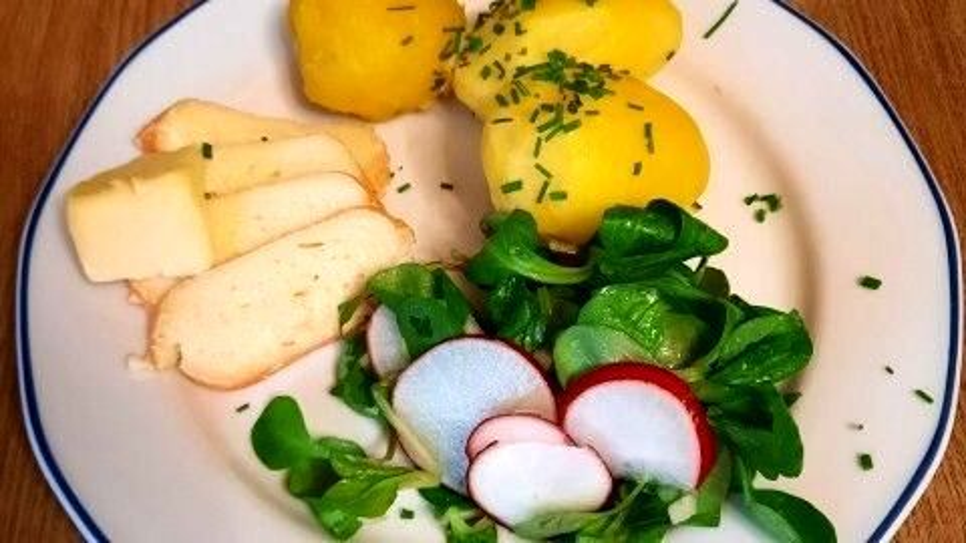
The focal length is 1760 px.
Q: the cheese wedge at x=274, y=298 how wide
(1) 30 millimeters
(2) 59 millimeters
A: 1
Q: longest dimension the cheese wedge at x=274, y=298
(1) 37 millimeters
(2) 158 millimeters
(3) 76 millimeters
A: 3
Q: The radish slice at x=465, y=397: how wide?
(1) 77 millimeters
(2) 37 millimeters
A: 2
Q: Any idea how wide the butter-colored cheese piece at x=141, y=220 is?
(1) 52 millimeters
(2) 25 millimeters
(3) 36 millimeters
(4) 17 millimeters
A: 3
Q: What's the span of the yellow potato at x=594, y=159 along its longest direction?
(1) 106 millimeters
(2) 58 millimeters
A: 2
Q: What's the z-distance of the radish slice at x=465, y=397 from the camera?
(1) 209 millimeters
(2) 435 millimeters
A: 2
